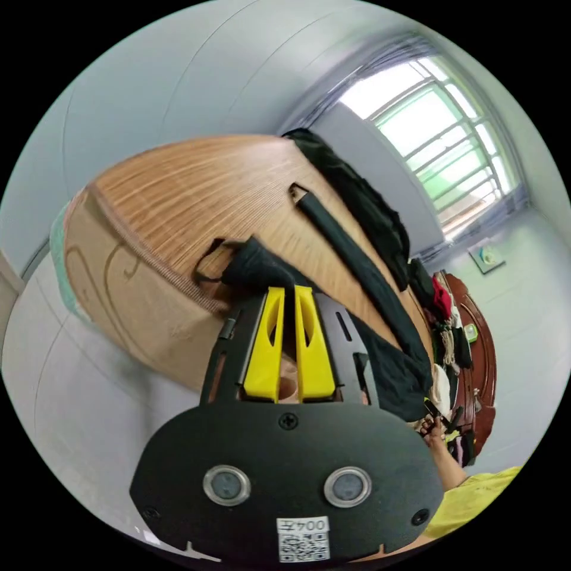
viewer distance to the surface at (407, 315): 27.1 in
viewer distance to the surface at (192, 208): 8.3 in
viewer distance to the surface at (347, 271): 19.0 in
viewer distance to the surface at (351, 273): 19.6 in
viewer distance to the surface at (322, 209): 20.3 in
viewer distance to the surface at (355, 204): 31.9 in
